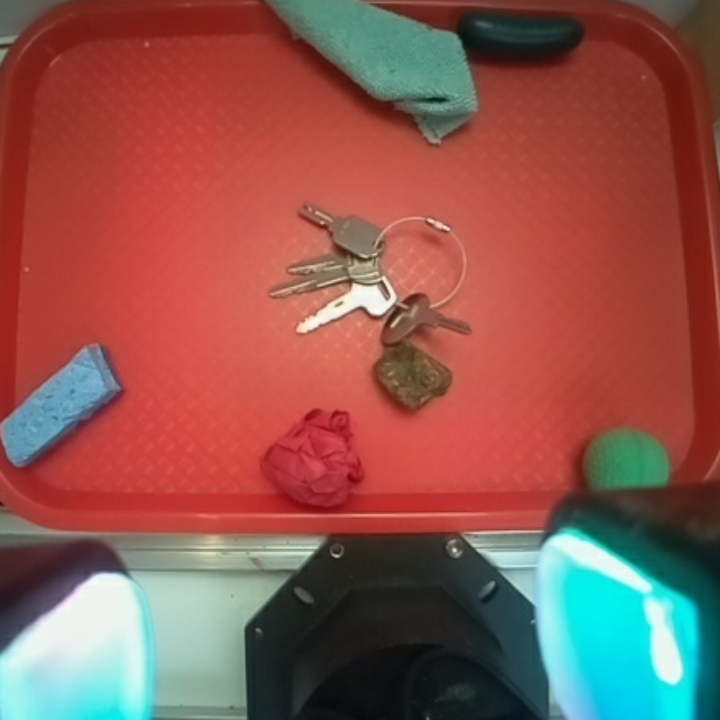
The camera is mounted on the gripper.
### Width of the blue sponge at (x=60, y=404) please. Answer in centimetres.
Around 2.9 centimetres across.

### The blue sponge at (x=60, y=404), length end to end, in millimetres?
Probably 69 millimetres.

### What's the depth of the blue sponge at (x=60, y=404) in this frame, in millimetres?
Depth: 271 millimetres.

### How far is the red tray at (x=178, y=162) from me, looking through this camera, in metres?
About 0.305 metres from the camera.

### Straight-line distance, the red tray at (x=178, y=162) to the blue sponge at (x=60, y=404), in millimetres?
The distance is about 149 millimetres.

